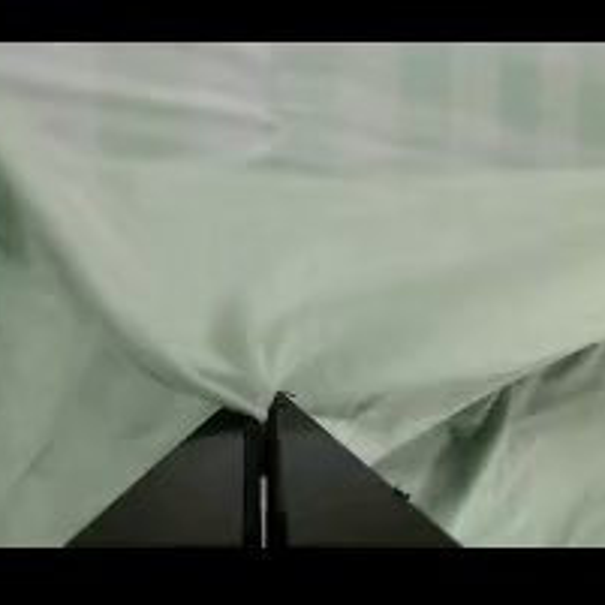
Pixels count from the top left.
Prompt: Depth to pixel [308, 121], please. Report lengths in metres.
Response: 0.329 metres.

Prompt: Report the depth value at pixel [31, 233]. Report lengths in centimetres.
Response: 25.5 centimetres.

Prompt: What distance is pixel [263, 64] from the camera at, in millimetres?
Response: 314 millimetres.

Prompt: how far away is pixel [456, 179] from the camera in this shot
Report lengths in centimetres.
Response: 39.1 centimetres.

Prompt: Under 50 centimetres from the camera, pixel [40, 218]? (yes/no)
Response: Yes.

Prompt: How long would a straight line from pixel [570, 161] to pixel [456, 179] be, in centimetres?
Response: 10.4 centimetres.

